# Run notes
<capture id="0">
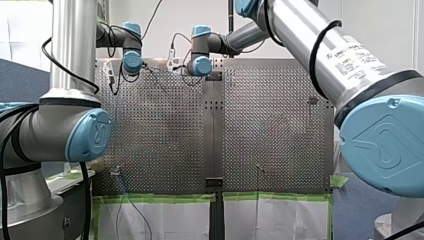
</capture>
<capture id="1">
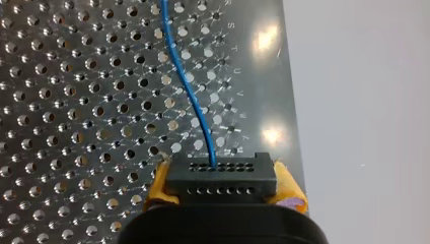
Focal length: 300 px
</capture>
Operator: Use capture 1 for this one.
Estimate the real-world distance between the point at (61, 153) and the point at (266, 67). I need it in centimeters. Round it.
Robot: 19
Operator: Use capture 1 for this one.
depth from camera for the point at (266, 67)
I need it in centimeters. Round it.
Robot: 27
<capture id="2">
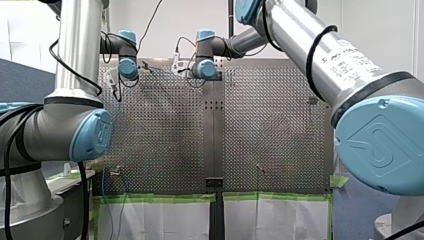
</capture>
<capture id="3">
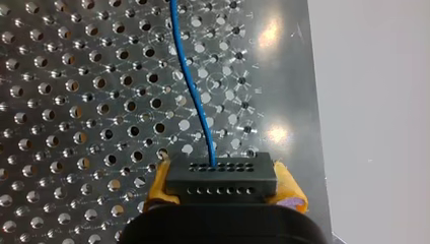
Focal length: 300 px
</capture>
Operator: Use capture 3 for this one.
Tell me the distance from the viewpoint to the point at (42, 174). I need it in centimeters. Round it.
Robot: 23
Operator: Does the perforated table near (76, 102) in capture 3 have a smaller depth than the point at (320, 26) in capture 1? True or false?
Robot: True
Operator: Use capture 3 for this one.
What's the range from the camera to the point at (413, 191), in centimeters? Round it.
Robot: 27
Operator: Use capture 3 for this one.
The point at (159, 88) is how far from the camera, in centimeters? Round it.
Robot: 24
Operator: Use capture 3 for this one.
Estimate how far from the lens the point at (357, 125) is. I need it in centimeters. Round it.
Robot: 26
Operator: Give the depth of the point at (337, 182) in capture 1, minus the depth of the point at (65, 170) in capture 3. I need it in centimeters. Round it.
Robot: 5
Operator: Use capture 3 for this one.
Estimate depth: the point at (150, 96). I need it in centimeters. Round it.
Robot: 24
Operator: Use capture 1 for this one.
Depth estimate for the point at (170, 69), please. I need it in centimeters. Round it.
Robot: 26
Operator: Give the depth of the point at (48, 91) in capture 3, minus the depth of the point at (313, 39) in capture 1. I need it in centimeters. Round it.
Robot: -5
